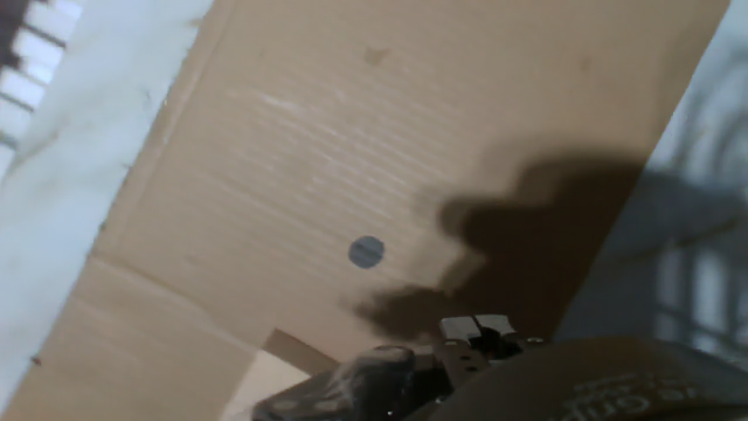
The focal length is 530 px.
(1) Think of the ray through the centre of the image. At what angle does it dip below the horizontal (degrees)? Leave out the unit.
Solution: 87
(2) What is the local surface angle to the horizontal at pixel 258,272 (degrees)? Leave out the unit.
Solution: 0
